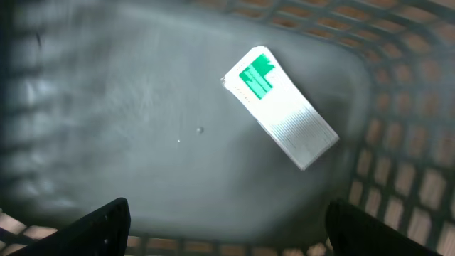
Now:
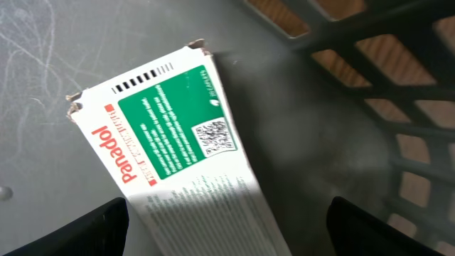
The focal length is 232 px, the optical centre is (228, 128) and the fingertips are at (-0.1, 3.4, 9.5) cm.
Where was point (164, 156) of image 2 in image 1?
[258, 90]
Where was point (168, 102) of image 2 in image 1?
[255, 69]
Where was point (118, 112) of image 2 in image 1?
[239, 78]
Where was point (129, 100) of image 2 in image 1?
[241, 73]
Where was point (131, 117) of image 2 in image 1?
[244, 79]
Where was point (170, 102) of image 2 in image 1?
[256, 69]
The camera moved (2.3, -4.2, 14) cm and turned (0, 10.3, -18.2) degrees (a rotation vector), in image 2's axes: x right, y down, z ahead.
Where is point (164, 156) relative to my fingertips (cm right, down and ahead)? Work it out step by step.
Same point in image 1: (258, 90)
Lens distortion: small
Corrected for the turn = (258, 90) rotated by (0, -10.3, 18.2) degrees = (227, 95)
Shift in x = 227 - 164 = 63 px
Pixels from centre = 227 - 228 = -1 px
Depth = (focal length * move right - pixels from centre * move ahead) / shift = (232 * 2.3 - (-1) * 14) / 63 = (533.6 - (-14)) / 63 = 547.6 / 63 = 8.7 cm
Right of the camera = (x - centre x) * depth / focal length = (164 - 228) * 8.7 / 232 = -2.4 cm
Down from the camera = (y - centre y) * depth / focal length = (156 - 128) * 8.7 / 232 = 1.0 cm
Offset = (right, down, depth) - fingertips = (-2.4, 1.0, 8.7) - (-0.1, 3.4, 9.5) = (-2.3, -2.4, -0.8) cm
Is that point where the fingertips would close? no
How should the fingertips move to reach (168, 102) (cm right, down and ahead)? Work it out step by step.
Same point in image 1: (255, 69)
Lens distortion: small
Corrected for the turn = (255, 69) rotated by (0, -10.3, 18.2) degrees = (231, 74)
Shift in x = 231 - 168 = 63 px
Pixels from centre = 231 - 228 = 3 px
Depth = (focal length * move right - pixels from centre * move ahead) / shift = (232 * 2.3 - 3 * 14) / 63 = (533.6 - 42) / 63 = 491.6 / 63 = 7.8 cm
Right of the camera = (x - centre x) * depth / focal length = (168 - 228) * 7.8 / 232 = -2.0 cm
Down from the camera = (y - centre y) * depth / focal length = (102 - 128) * 7.8 / 232 = -0.9 cm
Offset = (right, down, depth) - fingertips = (-2.0, -0.9, 7.8) - (-0.1, 3.4, 9.5) = (-1.9, -4.3, -1.7) cm
Is that point where the fingertips would close? no
